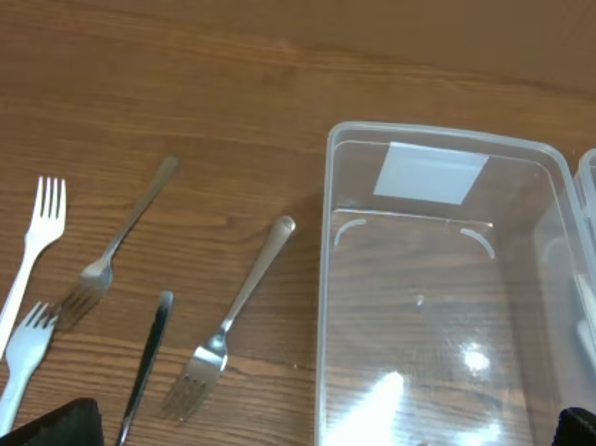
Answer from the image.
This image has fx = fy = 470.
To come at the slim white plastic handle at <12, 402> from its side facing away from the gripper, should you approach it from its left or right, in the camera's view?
left
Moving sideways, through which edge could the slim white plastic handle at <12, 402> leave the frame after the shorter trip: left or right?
left
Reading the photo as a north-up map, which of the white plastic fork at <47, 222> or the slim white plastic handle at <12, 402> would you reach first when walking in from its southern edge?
the slim white plastic handle
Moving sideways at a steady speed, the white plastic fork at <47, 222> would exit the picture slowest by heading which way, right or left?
right
